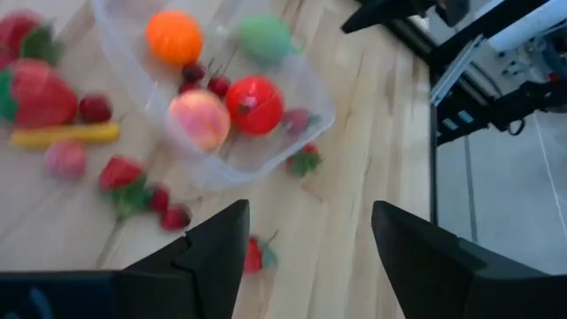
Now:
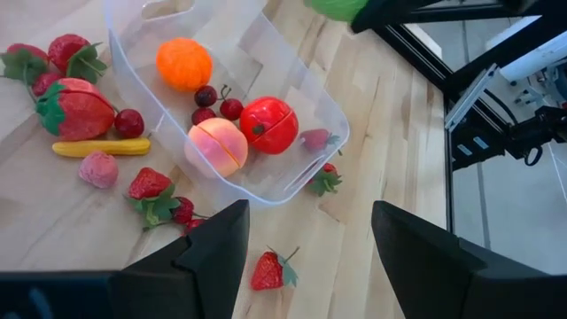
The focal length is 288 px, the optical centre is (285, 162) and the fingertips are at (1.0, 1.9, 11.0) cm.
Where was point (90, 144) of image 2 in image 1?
[52, 133]
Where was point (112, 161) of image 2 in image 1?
[78, 150]
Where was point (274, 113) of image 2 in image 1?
[260, 94]
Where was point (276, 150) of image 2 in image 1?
[260, 130]
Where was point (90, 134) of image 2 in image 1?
[51, 121]
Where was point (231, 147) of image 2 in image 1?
[213, 124]
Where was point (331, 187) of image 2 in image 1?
[314, 166]
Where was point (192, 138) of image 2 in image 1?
[174, 114]
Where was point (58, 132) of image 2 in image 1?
[14, 119]
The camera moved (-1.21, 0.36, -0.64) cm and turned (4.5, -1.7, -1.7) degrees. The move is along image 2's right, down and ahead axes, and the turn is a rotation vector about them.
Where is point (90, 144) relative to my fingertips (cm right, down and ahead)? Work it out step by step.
In image 1: (52, 133)
Lens distortion: small
Corrected for the turn = (52, 133) rotated by (-4.5, 1.7, 1.7) degrees = (68, 150)
Disparity in x = 68 - 90 = -22 px
Pixels from centre = 68 - 285 = -217 px
Depth = (focal length * move right - pixels from centre * move ahead) / disparity = (288 * (-1.21) - (-217) * (-0.64)) / (-22) = (-348.48 - 138.88) / (-22) = -487.36 / (-22) = 22.2 cm
Right of the camera ~ -15.3 cm
Down from the camera ~ -1.4 cm
Offset = (right, down, depth) - fingertips = (-15.3, -1.4, 22.2) - (1.0, 1.9, 11.0) = (-16.3, -3.3, 11.2) cm
Between the fingers? no
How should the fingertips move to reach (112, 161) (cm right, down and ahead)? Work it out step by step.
In image 1: (78, 150)
Lens distortion: small
Corrected for the turn = (78, 150) rotated by (-4.5, 1.7, 1.7) degrees = (91, 167)
Disparity in x = 91 - 112 = -21 px
Pixels from centre = 91 - 285 = -194 px
Depth = (focal length * move right - pixels from centre * move ahead) / disparity = (288 * (-1.21) - (-194) * (-0.64)) / (-21) = (-348.48 - 124.16) / (-21) = -472.64 / (-21) = 22.5 cm
Right of the camera ~ -13.7 cm
Down from the camera ~ -0.1 cm
Offset = (right, down, depth) - fingertips = (-13.7, -0.1, 22.5) - (1.0, 1.9, 11.0) = (-14.7, -2.0, 11.5) cm
Between the fingers? no
